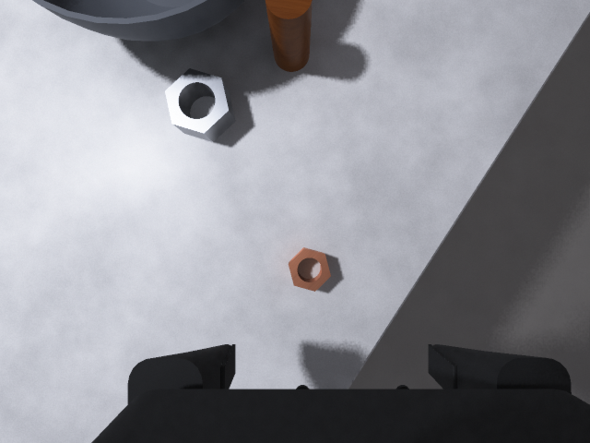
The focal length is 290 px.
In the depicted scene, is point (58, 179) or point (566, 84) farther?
point (566, 84)

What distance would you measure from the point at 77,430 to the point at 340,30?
345 mm

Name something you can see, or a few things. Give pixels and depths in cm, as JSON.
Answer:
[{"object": "nut", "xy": [312, 281], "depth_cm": 19.5}, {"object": "cylinder", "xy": [289, 32], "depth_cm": 16.9}]

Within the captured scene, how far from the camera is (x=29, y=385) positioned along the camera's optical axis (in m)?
0.211

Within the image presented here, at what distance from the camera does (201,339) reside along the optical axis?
20.9 centimetres

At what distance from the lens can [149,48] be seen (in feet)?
0.703

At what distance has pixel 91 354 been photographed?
21.0 centimetres

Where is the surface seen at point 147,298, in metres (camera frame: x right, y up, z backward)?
(-0.106, -0.056, -0.211)

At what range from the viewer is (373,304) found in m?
0.207

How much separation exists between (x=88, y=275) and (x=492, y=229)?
1.014 meters

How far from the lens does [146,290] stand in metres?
0.211

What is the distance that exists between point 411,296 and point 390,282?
76.5 centimetres

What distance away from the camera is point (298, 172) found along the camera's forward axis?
21.0cm

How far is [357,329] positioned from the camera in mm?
207

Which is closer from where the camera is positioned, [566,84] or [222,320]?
[222,320]

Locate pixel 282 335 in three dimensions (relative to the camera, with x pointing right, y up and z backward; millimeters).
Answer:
(-9, -81, -208)

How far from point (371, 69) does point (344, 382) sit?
8.84 inches
